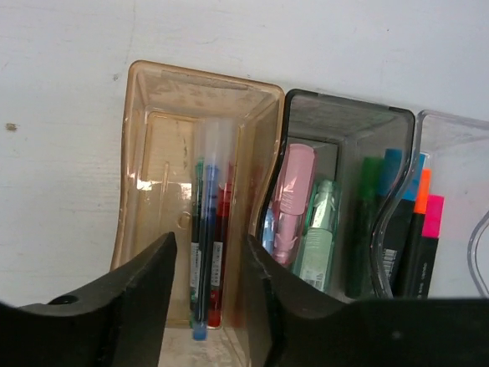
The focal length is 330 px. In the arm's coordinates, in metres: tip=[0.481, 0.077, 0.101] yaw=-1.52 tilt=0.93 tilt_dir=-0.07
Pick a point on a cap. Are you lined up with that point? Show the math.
Cap: pixel (435, 202)
Going straight down, the gripper lands at: (194, 233)
Offset right in the image ≈ 0.181 m
Offset up in the image ≈ 0.024 m
Image right, in the arm's axes = (cos(yaw), sin(yaw)) = (cos(-1.52), sin(-1.52)) = (0.051, -0.999)
Image up, in the arm's axes = (-sin(yaw), cos(yaw)) = (0.999, 0.051)
Move = offset right * image right + offset up * image up = 0.181 * (0.051, -0.999) + 0.024 * (0.999, 0.051) = (0.033, -0.180) m
Target = tip + move = (0.481, 0.077) + (0.033, -0.180) = (0.514, -0.103) m
Distance to move = sqrt(0.033^2 + (-0.180)^2) = 0.183 m
Lined up (within 0.02 m)? 0.183 >= 0.02, so no
